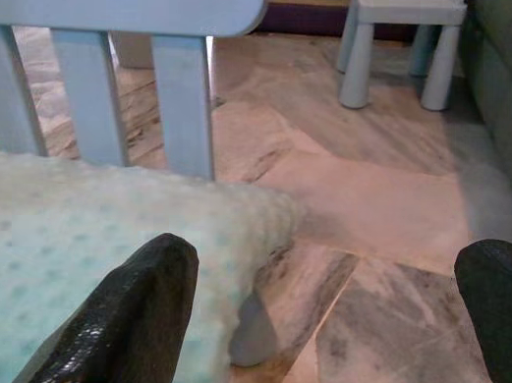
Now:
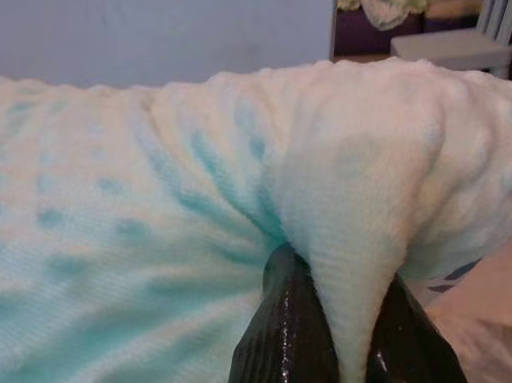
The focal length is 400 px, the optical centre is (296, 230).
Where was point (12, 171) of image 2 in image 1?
out of view
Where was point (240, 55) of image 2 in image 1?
out of view
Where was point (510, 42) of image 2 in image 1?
[464, 2]
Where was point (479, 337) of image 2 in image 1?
[394, 278]
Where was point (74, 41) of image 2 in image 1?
out of view
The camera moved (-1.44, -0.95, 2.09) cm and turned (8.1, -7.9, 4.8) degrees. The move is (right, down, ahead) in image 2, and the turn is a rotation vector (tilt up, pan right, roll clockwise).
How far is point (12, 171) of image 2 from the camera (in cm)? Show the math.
Match in image 1: out of view, so can't triangulate
Estimated depth ≈ 11.5 cm
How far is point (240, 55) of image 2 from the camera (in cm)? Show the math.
Match in image 1: out of view, so can't triangulate
Estimated depth ≈ 32.0 cm
